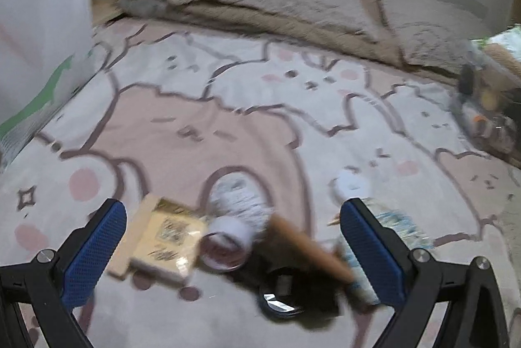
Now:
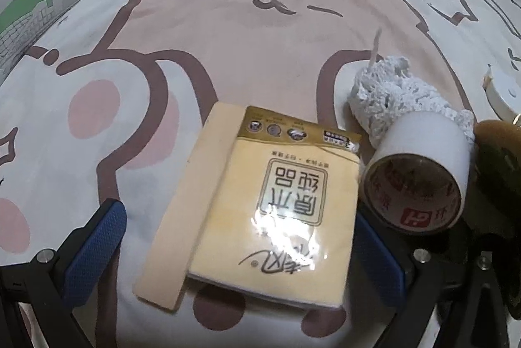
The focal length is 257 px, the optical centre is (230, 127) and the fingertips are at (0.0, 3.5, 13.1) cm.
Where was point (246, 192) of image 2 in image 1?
[153, 230]
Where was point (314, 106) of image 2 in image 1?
[196, 198]
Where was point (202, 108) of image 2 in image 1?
[142, 195]
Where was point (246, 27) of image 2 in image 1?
[171, 148]
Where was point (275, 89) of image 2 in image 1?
[179, 188]
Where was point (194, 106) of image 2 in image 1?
[138, 193]
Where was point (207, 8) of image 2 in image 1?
[151, 131]
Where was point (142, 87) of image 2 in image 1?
[111, 178]
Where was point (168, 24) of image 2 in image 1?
[127, 140]
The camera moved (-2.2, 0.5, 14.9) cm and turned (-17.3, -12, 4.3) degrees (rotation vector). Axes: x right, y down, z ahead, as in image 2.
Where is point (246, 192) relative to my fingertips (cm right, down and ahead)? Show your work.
In image 1: (153, 230)
Lens distortion: too large to triangulate
Depth by eye ≈ 8.5 cm
Right of the camera = (x - centre x) × depth / focal length = (246 - 230) × 8.5 / 257 = 0.5 cm
Down from the camera = (y - centre y) × depth / focal length = (192 - 127) × 8.5 / 257 = 2.1 cm
Offset = (right, down, depth) - fingertips = (0.5, 2.1, 8.5) - (0.0, 3.5, 13.1) = (0.5, -1.4, -4.6) cm
Between the fingers? no
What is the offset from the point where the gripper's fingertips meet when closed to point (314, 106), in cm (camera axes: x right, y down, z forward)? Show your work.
In image 1: (196, 198)
Lens distortion: too large to triangulate
Depth by eye ≈ 13.9 cm
Right of the camera ≈ 4.7 cm
Down from the camera ≈ -1.2 cm
Offset = (right, down, depth) - fingertips = (4.7, -1.2, 13.9) - (0.0, 3.5, 13.1) = (4.7, -4.7, 0.8) cm
Between the fingers? no
